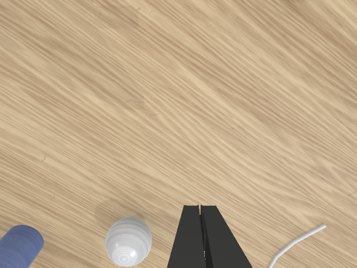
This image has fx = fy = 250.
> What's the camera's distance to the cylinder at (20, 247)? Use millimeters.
Roughly 213 mm
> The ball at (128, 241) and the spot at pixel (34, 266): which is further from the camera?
The spot at pixel (34, 266)
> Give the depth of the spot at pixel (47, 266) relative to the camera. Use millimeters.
Roughly 250 mm
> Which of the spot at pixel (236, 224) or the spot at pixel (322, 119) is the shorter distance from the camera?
The spot at pixel (322, 119)
